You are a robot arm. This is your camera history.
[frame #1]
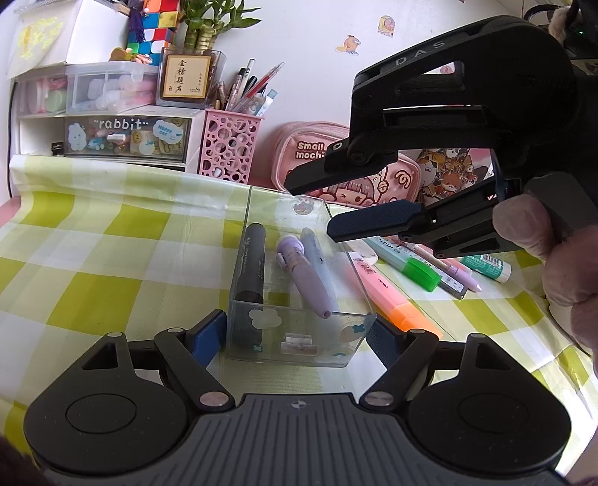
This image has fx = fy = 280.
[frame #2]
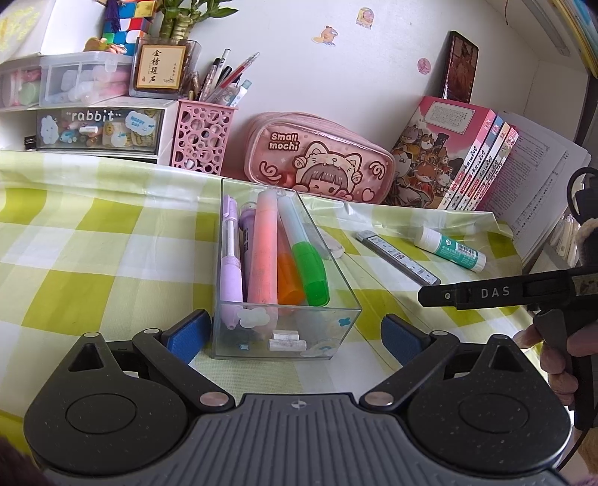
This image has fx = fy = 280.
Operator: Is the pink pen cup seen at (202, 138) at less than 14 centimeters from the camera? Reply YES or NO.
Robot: NO
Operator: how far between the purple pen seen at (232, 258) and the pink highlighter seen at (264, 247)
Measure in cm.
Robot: It's about 2.8 centimeters.
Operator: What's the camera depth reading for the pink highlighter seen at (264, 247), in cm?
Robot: It's about 18.7 centimeters away.
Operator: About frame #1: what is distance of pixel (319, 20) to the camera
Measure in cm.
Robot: About 31.2 centimeters.
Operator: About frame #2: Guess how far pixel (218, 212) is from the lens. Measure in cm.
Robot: Looks like 27.9 centimeters.
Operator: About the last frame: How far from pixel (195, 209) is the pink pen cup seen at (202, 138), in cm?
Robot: About 11.4 centimeters, straight-line.
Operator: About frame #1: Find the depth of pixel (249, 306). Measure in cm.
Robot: Depth: 12.1 centimeters.
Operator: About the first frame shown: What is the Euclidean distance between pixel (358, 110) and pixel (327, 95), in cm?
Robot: Best guess: 34.9 centimeters.
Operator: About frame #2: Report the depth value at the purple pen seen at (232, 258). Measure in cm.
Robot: Its depth is about 16.6 centimeters.
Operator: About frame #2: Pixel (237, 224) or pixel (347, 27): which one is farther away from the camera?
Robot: It's pixel (347, 27).
